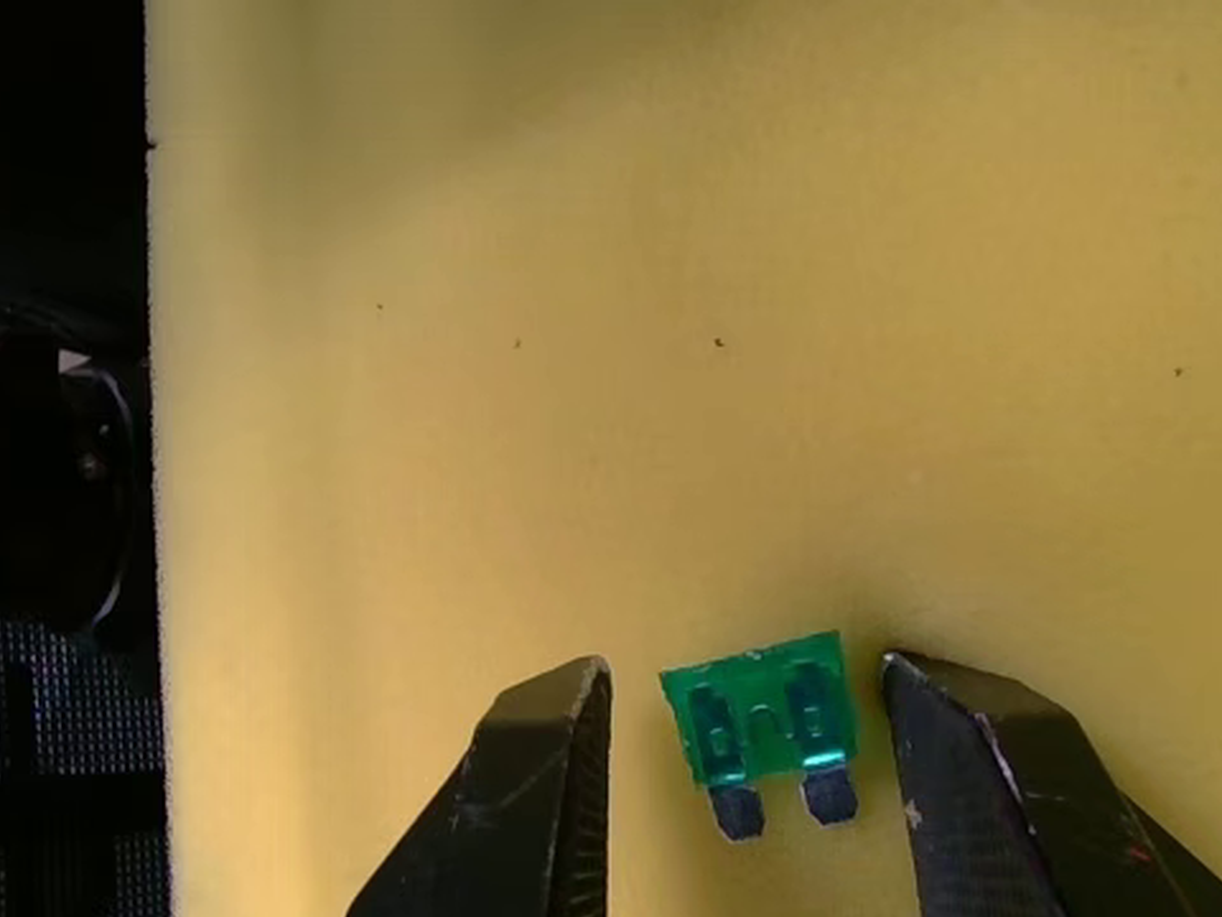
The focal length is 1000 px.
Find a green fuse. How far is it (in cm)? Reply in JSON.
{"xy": [759, 711], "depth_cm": 9.4}
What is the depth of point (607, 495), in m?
0.11
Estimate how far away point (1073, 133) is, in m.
0.08
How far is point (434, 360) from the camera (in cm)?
13.2
